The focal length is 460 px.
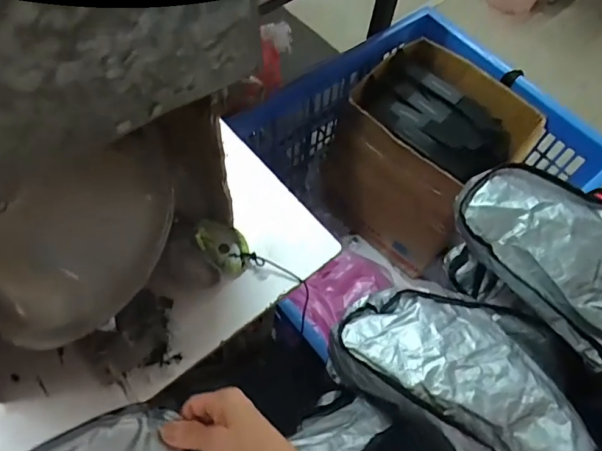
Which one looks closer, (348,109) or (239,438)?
(239,438)

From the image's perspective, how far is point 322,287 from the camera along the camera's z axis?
102.0 cm

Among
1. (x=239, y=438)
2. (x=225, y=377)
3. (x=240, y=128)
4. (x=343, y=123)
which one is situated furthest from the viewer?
(x=343, y=123)

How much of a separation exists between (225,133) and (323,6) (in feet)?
2.472

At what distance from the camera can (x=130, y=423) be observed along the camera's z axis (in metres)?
0.401

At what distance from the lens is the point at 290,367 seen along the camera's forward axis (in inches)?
33.55

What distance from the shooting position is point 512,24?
179.3 cm

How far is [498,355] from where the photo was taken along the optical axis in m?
0.579

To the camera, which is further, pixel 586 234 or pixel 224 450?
pixel 586 234

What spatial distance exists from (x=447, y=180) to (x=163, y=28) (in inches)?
33.15

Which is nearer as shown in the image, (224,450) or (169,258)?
(224,450)

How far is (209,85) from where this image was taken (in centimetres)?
29.6

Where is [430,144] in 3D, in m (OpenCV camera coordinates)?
(0.302, -0.188, 1.079)

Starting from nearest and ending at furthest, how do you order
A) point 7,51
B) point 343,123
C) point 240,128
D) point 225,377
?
point 7,51 < point 225,377 < point 240,128 < point 343,123

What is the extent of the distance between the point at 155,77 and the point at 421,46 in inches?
43.47

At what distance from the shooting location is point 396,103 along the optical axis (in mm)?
1100

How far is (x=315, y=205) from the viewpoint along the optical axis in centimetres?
130.0

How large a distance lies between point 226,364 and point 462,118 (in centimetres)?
75.4

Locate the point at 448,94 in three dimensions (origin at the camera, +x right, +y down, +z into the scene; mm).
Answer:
(348, -310, 1093)

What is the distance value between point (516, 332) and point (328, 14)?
100.1cm

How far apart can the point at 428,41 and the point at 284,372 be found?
2.880 feet

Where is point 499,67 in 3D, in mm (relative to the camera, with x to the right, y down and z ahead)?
(477, -378, 1109)

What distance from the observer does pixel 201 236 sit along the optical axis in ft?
2.114
